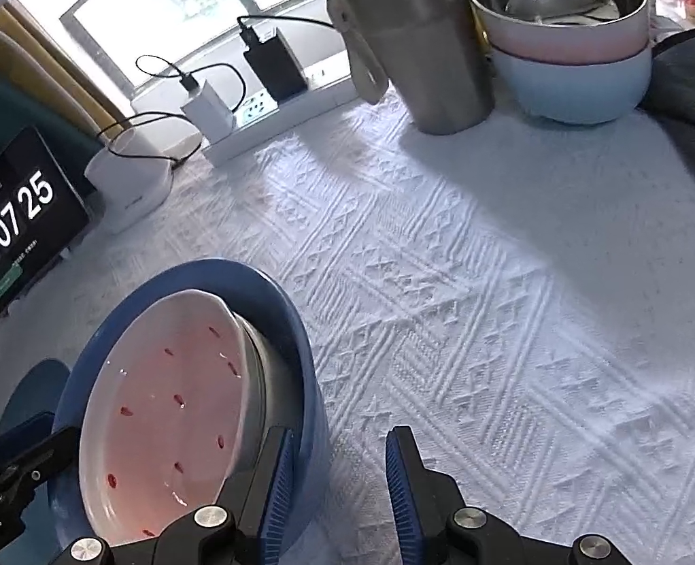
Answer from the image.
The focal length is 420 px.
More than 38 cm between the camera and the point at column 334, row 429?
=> no
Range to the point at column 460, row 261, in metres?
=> Estimated at 0.233 m.
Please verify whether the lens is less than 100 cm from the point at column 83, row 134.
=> yes
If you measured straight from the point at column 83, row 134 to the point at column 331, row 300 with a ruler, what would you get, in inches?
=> Somewhere around 17.1 in.
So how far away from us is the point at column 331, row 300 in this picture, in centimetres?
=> It's about 25.5 cm away.
